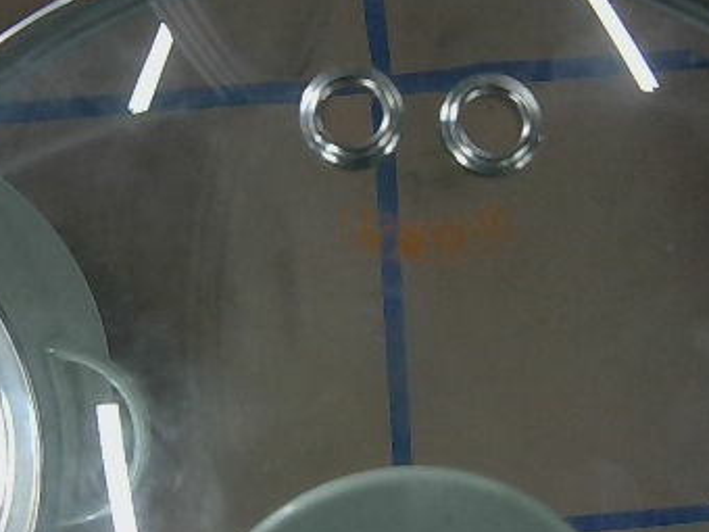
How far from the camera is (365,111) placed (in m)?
0.215

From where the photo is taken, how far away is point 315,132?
0.190m

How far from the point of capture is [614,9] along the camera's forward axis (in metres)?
0.164

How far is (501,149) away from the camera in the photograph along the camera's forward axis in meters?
0.219

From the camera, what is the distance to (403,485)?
14.5cm

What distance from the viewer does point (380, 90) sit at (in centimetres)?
19.1

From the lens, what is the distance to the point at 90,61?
0.586 ft
